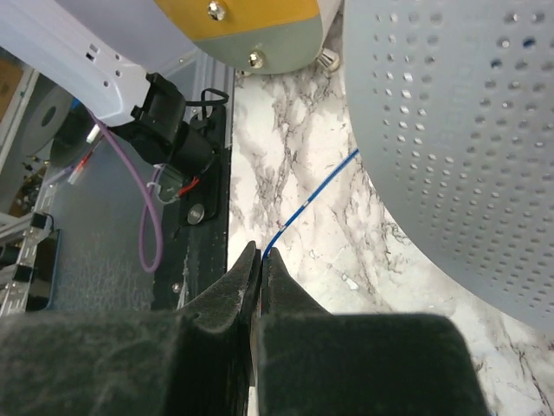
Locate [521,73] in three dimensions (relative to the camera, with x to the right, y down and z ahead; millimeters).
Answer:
(48, -27, 67)

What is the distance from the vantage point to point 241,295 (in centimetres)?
8.9

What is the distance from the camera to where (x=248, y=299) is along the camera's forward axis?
8.7 cm

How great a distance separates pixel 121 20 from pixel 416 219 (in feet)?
2.282

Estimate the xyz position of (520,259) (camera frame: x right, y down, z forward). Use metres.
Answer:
(0.072, 0.015, 0.101)

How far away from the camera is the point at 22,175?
2.169 metres

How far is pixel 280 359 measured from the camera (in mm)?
30

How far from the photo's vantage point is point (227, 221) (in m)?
0.444

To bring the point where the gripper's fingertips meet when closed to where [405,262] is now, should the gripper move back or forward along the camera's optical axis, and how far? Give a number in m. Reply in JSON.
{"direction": "forward", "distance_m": 0.156}

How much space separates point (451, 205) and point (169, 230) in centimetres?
45.0

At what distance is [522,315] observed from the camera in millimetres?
120

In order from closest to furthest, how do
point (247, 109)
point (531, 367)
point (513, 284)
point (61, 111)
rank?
1. point (513, 284)
2. point (531, 367)
3. point (247, 109)
4. point (61, 111)

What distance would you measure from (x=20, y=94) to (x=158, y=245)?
242.2cm

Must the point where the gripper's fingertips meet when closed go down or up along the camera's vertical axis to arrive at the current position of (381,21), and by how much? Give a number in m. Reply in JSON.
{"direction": "up", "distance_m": 0.062}

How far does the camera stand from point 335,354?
31 mm

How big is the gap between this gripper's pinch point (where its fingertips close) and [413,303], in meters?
0.194

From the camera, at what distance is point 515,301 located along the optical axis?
0.380 feet

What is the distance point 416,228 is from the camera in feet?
0.383

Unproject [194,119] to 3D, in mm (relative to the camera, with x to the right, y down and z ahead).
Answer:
(-140, -149, 554)

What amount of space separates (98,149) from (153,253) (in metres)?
0.370

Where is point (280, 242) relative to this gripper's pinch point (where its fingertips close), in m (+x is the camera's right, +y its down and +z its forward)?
(0.006, 0.017, 0.237)

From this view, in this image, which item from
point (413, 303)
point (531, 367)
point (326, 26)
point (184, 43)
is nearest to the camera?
point (531, 367)

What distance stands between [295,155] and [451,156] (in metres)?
0.341

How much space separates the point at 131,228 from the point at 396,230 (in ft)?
1.385

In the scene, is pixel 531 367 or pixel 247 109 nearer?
pixel 531 367

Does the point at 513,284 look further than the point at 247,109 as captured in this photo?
No

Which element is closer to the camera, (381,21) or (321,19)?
(381,21)
